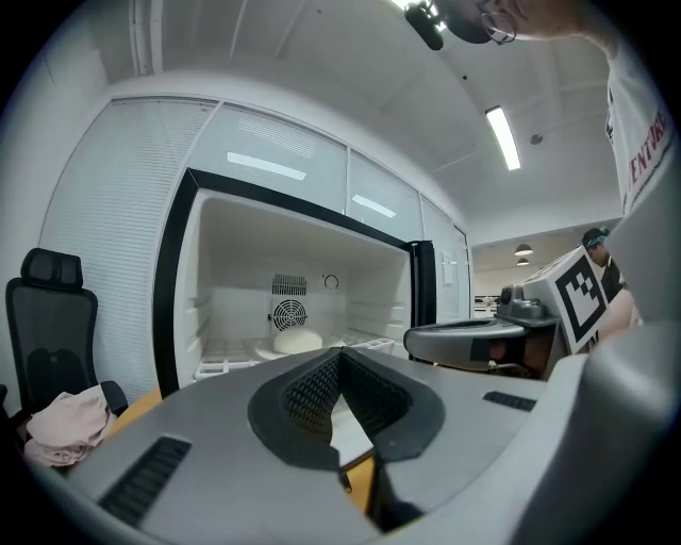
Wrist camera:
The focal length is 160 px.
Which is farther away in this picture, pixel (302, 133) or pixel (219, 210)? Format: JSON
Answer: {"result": "pixel (302, 133)"}
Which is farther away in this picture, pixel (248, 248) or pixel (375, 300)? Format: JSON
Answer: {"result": "pixel (375, 300)"}
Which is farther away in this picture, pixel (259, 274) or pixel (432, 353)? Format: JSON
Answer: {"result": "pixel (259, 274)"}
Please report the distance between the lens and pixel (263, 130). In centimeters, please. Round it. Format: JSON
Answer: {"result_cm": 83}
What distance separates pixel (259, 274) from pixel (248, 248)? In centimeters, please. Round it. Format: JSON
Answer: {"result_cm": 8}
